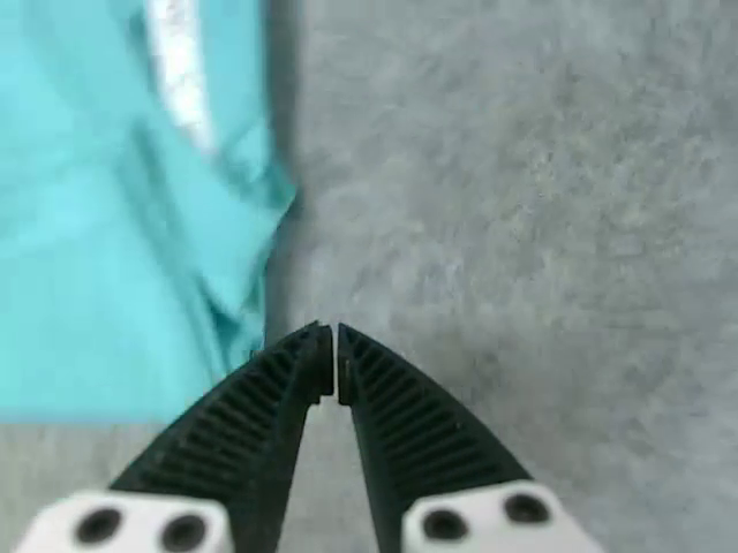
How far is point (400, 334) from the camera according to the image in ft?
0.573

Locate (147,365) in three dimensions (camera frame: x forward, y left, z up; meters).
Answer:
(0.173, 0.071, -0.032)

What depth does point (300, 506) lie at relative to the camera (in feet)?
0.640

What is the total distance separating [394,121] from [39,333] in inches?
5.09

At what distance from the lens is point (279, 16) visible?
5.58 inches

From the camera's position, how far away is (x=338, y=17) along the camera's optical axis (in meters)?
0.143

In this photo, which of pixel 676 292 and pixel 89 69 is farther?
pixel 676 292

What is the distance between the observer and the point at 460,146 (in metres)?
0.155

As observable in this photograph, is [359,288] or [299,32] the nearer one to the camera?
[299,32]

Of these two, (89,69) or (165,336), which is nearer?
(89,69)

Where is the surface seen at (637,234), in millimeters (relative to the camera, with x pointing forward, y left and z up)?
(168, -87, 11)

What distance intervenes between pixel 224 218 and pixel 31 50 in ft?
0.218

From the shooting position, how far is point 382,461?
0.090 metres

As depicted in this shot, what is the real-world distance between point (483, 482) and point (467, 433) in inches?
0.44

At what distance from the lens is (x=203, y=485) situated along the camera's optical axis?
0.083 metres

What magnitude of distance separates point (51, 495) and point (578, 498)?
19.4 cm

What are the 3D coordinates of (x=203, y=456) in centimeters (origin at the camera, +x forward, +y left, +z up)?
(8.8, 2.7, -3.1)

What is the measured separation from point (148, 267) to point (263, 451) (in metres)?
0.092

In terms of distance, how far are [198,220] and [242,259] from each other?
0.017m

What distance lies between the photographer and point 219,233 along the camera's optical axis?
159 millimetres

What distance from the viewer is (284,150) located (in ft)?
0.502
